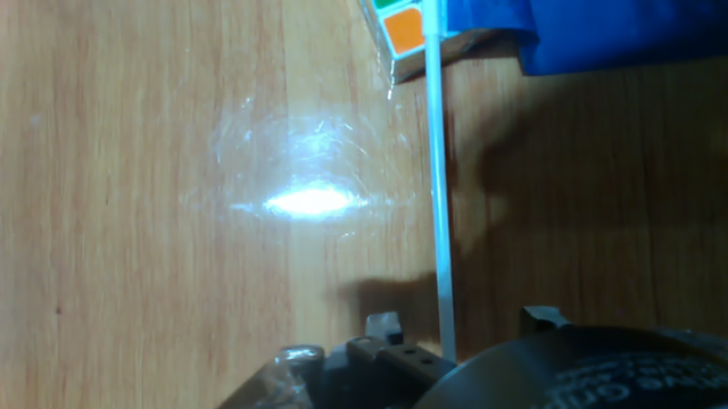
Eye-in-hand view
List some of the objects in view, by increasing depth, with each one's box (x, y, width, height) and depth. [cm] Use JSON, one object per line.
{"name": "rubik's cube", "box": [359, 0, 135, 83], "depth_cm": 20.3}
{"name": "blue plastic wrapper", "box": [447, 0, 281, 75], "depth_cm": 25.4}
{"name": "white plastic stick", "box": [423, 0, 33, 362], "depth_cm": 26.4}

